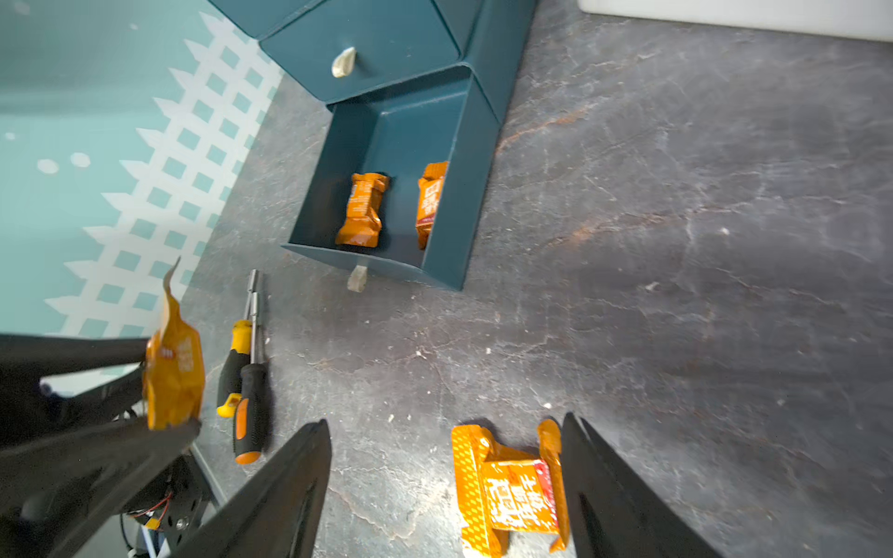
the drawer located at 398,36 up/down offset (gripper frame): 130 mm up
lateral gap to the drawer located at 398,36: 34 mm left
